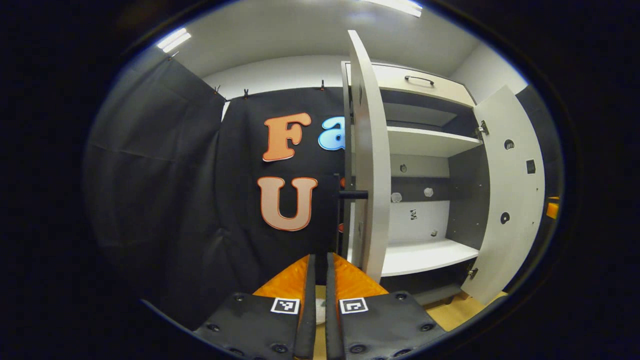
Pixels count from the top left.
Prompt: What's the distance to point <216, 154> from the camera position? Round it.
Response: 74 cm

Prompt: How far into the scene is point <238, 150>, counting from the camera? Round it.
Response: 81 cm

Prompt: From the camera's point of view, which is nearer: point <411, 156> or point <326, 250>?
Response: point <411, 156>

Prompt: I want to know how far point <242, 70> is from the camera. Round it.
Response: 146 cm

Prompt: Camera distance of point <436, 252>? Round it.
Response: 44 cm

